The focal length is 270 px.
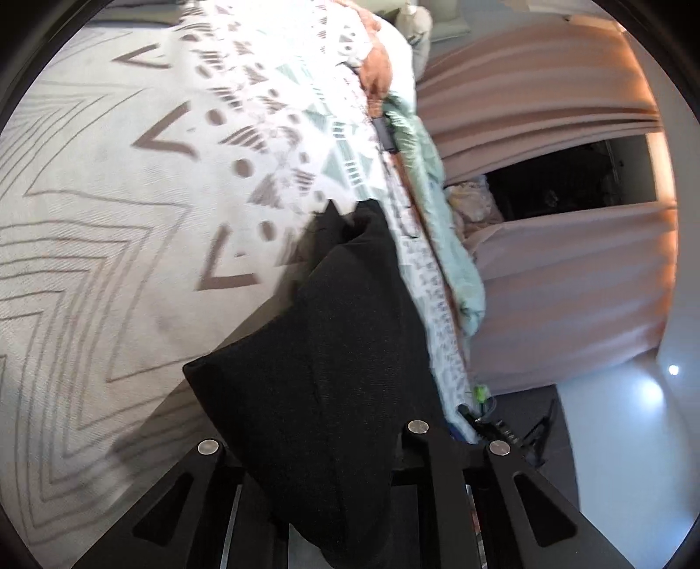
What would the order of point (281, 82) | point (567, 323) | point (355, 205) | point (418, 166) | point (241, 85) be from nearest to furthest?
1. point (241, 85)
2. point (281, 82)
3. point (355, 205)
4. point (418, 166)
5. point (567, 323)

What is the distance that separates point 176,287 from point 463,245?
4.717 ft

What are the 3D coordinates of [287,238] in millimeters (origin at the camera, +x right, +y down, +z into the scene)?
(-45, -46, 185)

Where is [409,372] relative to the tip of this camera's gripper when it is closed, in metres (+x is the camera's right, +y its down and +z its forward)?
(0.071, 0.049, 0.188)

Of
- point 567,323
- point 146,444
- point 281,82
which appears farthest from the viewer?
point 567,323

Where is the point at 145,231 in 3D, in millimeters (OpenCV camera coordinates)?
(-87, -31, 87)

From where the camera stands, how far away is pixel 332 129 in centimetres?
32.6

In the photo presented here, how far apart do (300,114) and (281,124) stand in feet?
0.199

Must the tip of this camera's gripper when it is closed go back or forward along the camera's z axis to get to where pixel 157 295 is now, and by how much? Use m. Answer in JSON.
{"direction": "back", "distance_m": 0.040}

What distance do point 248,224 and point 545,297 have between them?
1.772 metres

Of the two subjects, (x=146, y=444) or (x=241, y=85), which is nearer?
(x=146, y=444)

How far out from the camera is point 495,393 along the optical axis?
182.8 cm

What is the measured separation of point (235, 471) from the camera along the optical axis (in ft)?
0.204

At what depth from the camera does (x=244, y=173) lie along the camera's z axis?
149 millimetres

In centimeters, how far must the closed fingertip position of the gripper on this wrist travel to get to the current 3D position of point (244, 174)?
13.6

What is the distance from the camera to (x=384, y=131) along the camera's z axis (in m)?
0.580

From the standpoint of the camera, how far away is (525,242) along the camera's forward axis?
1242mm

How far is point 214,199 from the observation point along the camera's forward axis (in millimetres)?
125

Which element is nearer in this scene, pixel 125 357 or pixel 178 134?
pixel 125 357

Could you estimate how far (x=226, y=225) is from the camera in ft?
0.436

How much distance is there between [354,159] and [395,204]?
0.619 feet

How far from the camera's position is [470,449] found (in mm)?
70

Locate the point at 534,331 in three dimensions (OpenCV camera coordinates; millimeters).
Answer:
(1207, 184, 1482)

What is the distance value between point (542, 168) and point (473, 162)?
62.7cm

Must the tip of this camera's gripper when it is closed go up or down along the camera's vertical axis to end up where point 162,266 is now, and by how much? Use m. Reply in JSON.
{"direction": "up", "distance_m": 0.051}

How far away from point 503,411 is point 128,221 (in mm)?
2235

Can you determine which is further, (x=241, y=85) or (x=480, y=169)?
(x=480, y=169)
